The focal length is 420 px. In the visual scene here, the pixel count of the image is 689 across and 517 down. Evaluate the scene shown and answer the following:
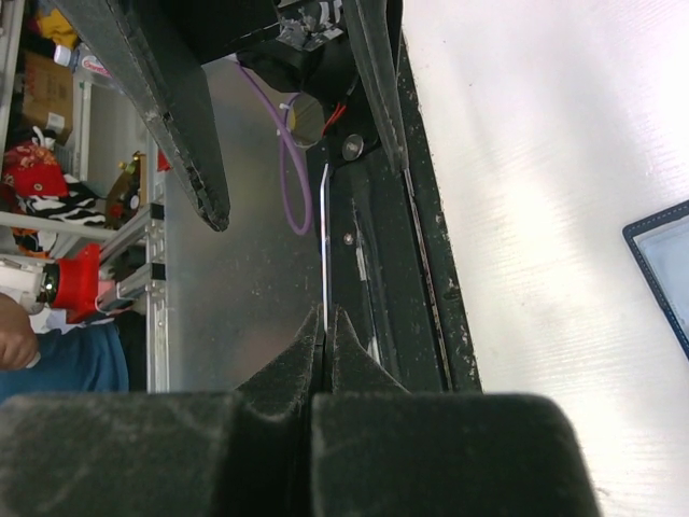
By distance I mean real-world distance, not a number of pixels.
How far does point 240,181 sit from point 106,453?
618mm

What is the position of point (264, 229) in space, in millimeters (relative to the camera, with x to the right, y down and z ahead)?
(-111, -41, 564)

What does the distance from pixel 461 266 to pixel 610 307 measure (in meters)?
0.12

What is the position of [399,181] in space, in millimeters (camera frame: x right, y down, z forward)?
(52, -79, 423)

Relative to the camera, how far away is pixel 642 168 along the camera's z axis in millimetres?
281

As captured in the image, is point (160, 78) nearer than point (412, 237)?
Yes

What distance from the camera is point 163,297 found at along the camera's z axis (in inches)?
29.46

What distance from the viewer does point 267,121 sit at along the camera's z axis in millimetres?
588

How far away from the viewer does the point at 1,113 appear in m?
1.75

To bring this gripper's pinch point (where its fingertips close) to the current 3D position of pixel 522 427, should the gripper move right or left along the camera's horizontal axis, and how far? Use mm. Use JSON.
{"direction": "right", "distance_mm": 20}

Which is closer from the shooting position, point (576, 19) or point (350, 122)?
point (576, 19)

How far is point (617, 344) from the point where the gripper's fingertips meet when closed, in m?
0.23

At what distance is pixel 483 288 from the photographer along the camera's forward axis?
34.8cm

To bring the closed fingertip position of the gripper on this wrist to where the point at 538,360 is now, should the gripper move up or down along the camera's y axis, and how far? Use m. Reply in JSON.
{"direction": "down", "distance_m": 0.054}

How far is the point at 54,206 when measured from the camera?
5.883ft

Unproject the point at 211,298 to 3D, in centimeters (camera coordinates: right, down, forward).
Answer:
(-20.5, 5.7, 63.6)

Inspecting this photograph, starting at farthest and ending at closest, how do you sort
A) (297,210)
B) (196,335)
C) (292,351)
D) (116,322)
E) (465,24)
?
(116,322)
(196,335)
(297,210)
(465,24)
(292,351)

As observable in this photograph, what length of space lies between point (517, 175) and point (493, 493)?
13.64 inches

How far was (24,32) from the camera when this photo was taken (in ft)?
6.49

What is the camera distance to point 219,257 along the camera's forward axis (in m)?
0.64

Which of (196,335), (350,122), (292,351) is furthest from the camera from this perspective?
(196,335)

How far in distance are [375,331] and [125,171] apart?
203.1 centimetres

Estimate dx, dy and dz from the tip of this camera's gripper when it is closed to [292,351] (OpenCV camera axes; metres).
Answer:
(-0.007, 0.002, -0.048)

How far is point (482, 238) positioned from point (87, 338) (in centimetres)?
93.9

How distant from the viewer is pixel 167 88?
12.2 centimetres

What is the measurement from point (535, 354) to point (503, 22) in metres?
0.28

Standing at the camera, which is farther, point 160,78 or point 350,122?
point 350,122
